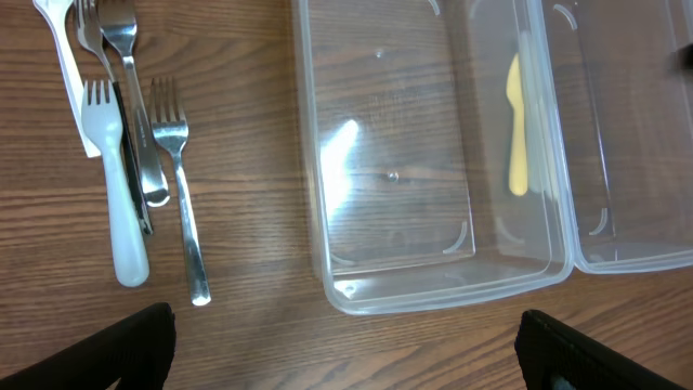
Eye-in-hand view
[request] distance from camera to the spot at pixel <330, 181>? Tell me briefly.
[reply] It's 311 mm away.
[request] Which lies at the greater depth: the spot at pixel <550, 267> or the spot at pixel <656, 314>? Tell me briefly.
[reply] I think the spot at pixel <656, 314>.
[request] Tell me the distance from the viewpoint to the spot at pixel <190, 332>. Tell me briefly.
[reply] Somewhere near 265 mm.
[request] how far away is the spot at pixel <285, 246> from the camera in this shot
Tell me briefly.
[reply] Roughly 293 mm from the viewpoint.
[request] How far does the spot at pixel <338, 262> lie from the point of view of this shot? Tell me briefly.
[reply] 303 mm.
